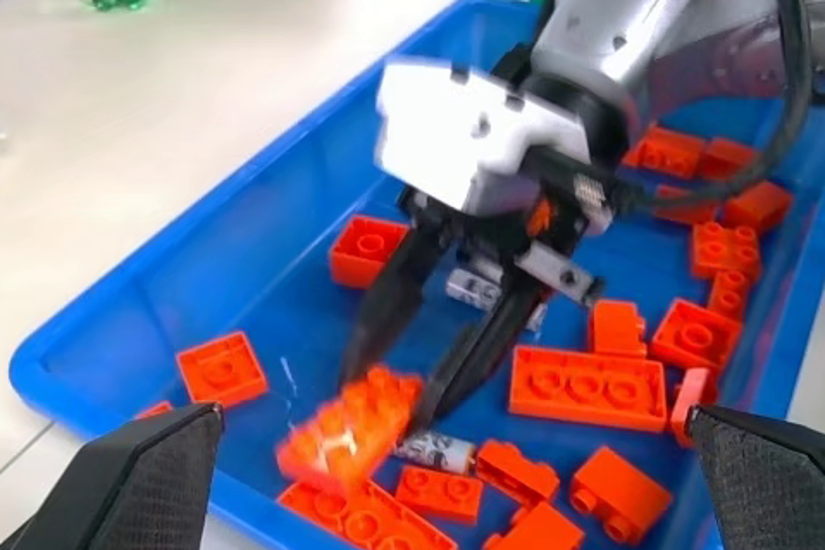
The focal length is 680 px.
Edge to edge, how wide is the brick at column 347, row 426? Tell me briefly.
About 29 mm across.
Find the distance between the battery at column 434, row 452 and the camera. Tell me briefly.
250 mm from the camera.
What is the distance between the brick at column 347, row 426 and the battery at column 434, row 452, measured point to point? Tell me briefly.
Best guess: 35 mm.
